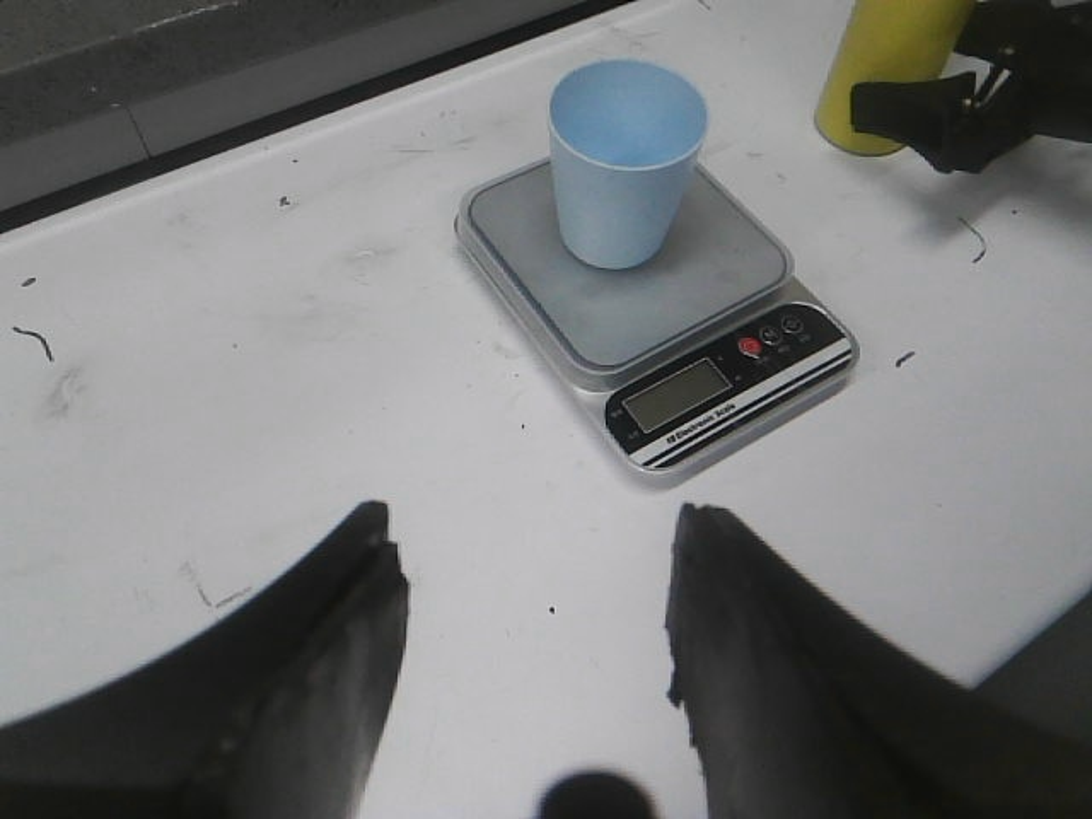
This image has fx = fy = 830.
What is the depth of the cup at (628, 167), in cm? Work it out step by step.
Actual size ≈ 10.0 cm
Endpoints: (628, 60), (628, 267)
Size in pixels = 267 − 60 = 207 px
Depth = focal length × actual size / size in pixels = 830 × 10.0 / 207 = 40.1 cm
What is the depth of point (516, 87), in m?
0.581
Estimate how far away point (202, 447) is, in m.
0.417
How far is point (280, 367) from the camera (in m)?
0.445
